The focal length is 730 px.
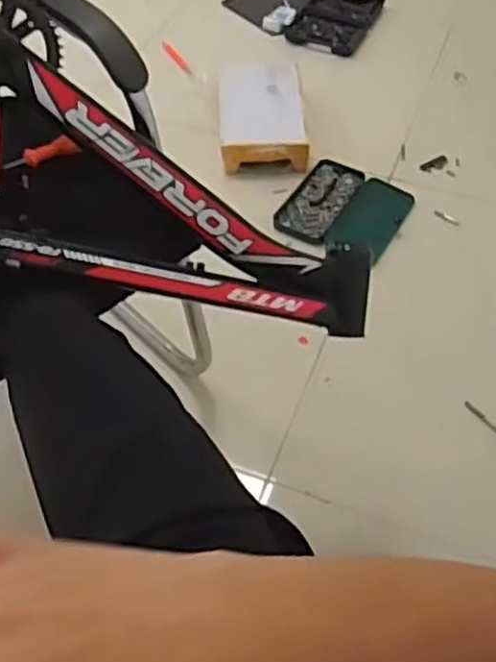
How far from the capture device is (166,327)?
4.371 feet

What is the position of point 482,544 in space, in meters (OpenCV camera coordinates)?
(0.371, 0.328, 1.173)

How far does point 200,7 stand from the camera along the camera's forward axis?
2040 millimetres

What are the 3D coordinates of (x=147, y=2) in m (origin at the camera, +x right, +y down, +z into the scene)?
(-0.304, -1.001, 2.135)

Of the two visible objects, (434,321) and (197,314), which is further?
(434,321)

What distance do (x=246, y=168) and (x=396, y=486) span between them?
0.791m

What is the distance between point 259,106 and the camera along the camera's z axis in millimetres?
1696

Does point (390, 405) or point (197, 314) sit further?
point (390, 405)

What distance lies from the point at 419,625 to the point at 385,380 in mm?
936

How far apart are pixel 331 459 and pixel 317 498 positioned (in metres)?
0.069

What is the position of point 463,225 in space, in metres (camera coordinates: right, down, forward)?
(0.475, -0.234, 1.551)

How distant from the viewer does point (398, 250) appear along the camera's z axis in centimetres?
148.3

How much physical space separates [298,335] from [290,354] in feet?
0.145

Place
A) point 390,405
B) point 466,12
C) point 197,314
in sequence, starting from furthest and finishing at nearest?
point 466,12 > point 390,405 > point 197,314

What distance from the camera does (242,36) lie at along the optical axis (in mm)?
1922

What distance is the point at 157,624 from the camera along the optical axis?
1.073 ft

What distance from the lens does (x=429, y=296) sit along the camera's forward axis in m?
1.433

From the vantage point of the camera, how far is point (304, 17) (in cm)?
200.1

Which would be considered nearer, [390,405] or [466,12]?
[390,405]

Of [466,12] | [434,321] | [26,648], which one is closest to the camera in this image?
[26,648]

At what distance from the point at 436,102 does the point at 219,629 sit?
5.613 ft

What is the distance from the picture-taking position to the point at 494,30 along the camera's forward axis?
6.543 feet

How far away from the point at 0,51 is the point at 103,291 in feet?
0.972
